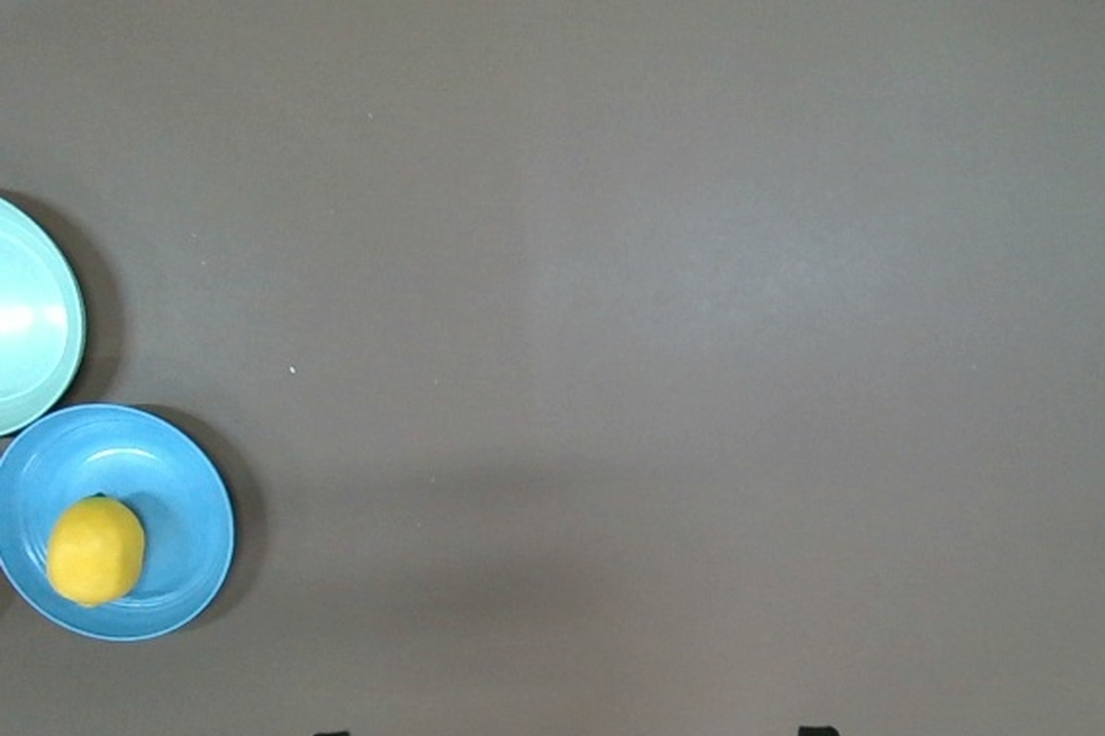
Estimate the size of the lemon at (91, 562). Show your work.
Physical span ≈ 8.0 cm
Edges: (77, 600), (116, 501)
Apparent span = √((116 − 77)² + (600 − 501)²) = 106 px
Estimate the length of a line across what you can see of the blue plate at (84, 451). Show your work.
Physical span ≈ 19.5 cm
Edges: (117, 406), (117, 639)
Apparent span = 639 − 406 = 233 px
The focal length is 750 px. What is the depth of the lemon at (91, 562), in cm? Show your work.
Depth = focal length × physical span / apparent span = 750 × 8.0 / 106 = 56.6 cm
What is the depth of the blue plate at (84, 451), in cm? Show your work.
Depth = focal length × physical span / apparent span = 750 × 19.5 / 233 = 62.8 cm
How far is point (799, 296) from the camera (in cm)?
60.3
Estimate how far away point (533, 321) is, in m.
0.60
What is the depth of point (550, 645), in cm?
65.0
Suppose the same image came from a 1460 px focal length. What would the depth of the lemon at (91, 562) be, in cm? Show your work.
Depth = focal length × physical span / apparent span = 1460 × 8.0 / 106 = 110.2 cm
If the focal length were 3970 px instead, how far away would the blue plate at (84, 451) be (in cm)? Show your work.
Depth = focal length × physical span / apparent span = 3970 × 19.5 / 233 = 332.3 cm
